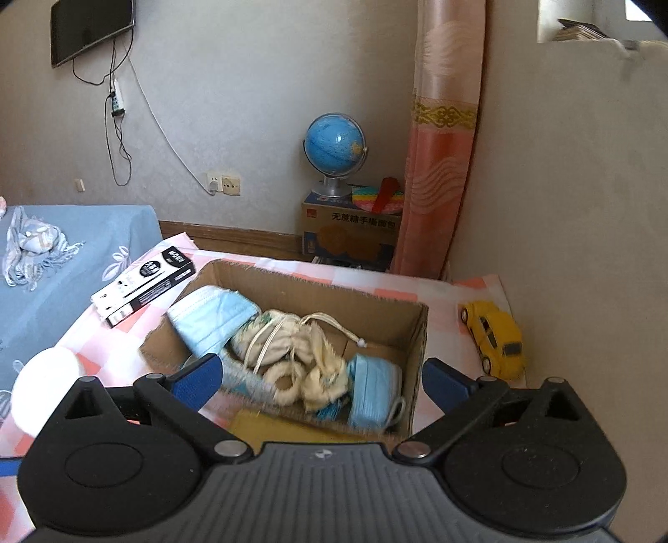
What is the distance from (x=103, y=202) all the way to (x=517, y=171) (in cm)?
199.1

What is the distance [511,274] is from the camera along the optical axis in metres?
0.387

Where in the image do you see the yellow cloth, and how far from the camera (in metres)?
[322, 380], 0.253 metres

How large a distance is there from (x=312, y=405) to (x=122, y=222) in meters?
0.775

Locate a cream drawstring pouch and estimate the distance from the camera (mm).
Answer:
(284, 338), 289 mm

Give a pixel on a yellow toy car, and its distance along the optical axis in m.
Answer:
[495, 336], 0.288 m

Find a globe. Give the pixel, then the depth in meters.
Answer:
(334, 148), 0.896 meters

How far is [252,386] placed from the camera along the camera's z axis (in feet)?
0.763

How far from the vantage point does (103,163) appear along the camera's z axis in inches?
51.55

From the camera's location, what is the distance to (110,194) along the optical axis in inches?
56.84

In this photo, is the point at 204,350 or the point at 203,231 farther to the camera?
the point at 203,231

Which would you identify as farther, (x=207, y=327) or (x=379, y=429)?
(x=207, y=327)

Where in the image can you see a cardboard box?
(418, 334)

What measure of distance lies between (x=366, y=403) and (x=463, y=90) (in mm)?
665

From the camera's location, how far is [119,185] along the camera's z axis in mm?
1390

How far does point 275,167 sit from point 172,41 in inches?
29.99

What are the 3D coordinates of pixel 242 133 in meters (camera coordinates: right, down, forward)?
(-0.328, -0.617, 1.120)

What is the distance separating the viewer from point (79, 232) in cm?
68.4

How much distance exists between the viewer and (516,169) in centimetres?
38.9

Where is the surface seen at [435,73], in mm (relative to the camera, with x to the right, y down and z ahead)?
(238, -453, 517)

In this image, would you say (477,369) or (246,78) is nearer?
(477,369)

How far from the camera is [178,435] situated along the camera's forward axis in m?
0.061
